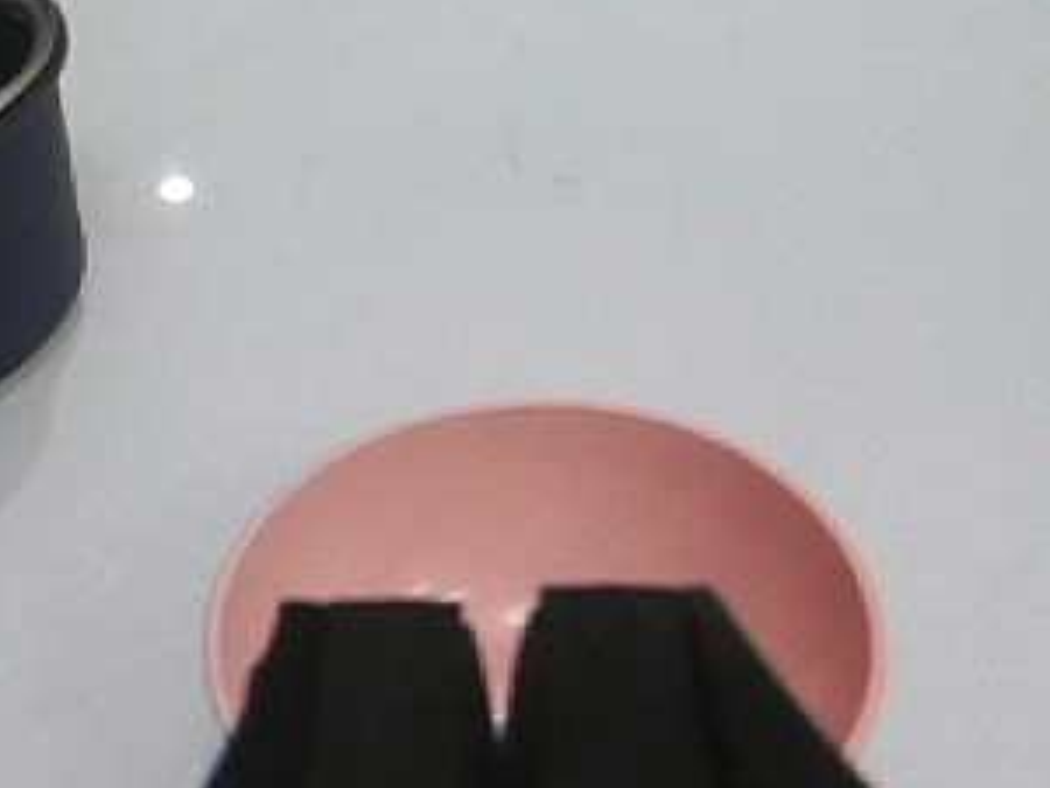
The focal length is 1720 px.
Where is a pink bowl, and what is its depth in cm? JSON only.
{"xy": [481, 506], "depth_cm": 40.3}
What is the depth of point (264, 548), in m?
0.37
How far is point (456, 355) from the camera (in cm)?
51.6
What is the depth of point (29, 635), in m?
0.42
